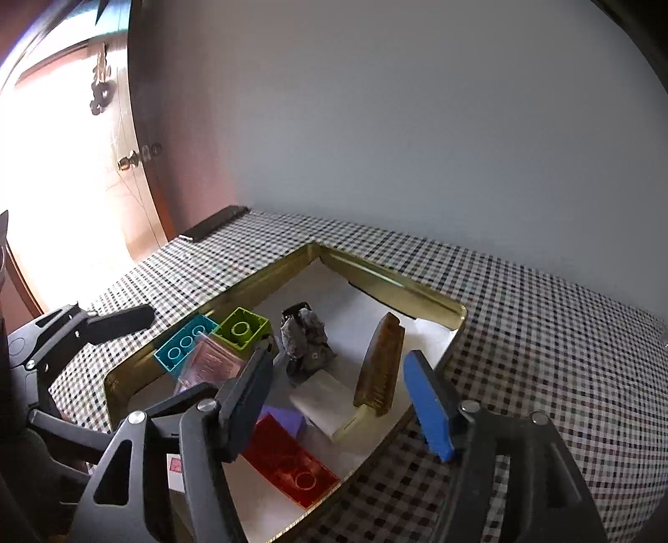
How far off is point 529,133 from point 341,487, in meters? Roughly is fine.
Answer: 0.42
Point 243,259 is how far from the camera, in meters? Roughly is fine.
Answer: 0.37
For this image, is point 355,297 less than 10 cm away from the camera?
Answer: nope
